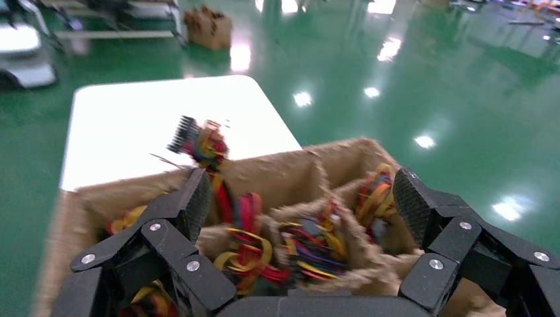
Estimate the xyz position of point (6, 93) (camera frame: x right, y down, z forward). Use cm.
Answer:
(-186.6, -46.3, 193.3)

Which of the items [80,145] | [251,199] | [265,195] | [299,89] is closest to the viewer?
[251,199]

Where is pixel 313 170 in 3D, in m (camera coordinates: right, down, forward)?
(0.044, 0.013, 0.411)

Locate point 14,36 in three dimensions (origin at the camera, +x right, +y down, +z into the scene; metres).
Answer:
(-1.730, -0.811, 1.853)

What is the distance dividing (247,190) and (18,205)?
1.53 m

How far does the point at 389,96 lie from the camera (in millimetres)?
2631

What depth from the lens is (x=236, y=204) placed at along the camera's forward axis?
384 millimetres

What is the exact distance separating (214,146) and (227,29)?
9.639ft

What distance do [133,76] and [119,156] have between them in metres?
1.97

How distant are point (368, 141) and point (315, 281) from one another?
0.802 feet

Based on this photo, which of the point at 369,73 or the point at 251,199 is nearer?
the point at 251,199

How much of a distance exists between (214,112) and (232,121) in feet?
0.23

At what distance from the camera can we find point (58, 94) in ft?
6.64

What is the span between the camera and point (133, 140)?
0.77m

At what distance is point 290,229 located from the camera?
321 millimetres

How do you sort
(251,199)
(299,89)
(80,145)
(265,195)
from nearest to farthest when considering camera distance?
(251,199) < (265,195) < (80,145) < (299,89)

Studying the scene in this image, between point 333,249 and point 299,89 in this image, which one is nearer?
point 333,249

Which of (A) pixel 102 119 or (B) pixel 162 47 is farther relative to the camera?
(B) pixel 162 47

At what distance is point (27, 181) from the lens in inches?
56.96

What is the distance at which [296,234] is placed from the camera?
0.31 m

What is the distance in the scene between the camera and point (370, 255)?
0.31 meters

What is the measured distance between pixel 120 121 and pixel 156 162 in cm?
21.0

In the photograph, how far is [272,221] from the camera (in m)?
0.33
